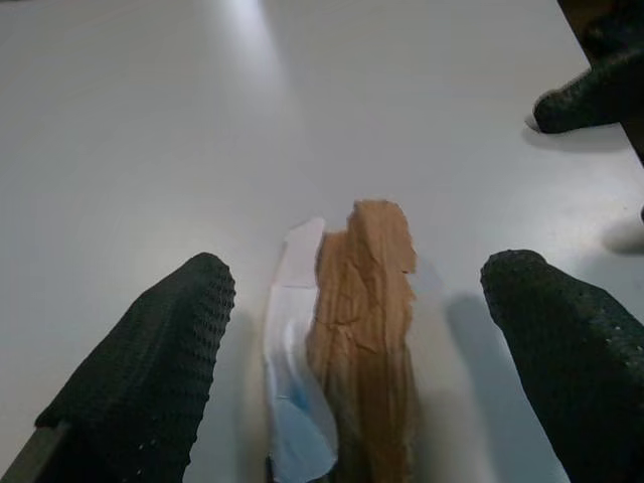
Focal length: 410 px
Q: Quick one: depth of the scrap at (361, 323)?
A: 108 mm
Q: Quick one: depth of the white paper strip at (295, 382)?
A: 100 mm
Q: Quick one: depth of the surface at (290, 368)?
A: 103 mm
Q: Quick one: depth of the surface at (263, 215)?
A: 160 mm
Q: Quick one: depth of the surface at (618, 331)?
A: 62 mm
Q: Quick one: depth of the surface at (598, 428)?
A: 62 mm
